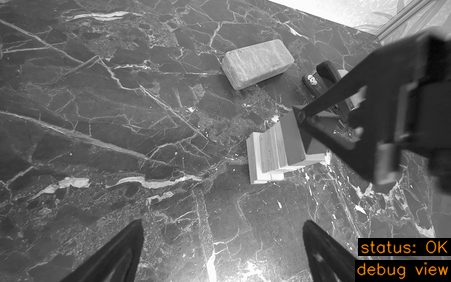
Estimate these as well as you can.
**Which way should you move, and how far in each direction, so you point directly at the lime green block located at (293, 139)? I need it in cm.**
8.5 cm to the right, 0.3 cm up

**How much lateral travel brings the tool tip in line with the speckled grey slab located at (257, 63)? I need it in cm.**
7.1 cm to the right

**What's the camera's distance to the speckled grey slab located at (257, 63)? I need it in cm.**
Roughly 31.9 cm

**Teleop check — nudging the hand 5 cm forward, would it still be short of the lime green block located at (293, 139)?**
Yep

